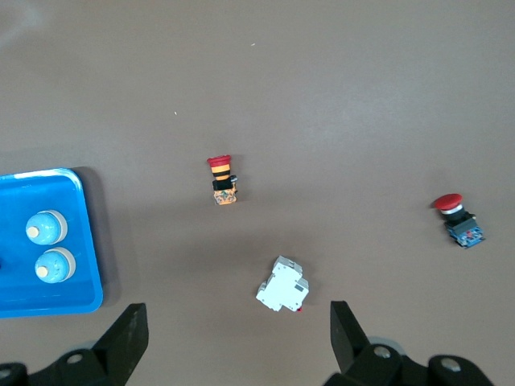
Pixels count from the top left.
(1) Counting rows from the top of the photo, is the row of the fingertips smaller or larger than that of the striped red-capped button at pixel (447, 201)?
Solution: larger
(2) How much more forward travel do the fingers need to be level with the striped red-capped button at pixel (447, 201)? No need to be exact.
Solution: ~30 cm
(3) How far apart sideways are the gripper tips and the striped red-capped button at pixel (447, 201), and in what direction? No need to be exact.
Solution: right by 29 cm
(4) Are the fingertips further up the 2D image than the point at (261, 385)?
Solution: yes
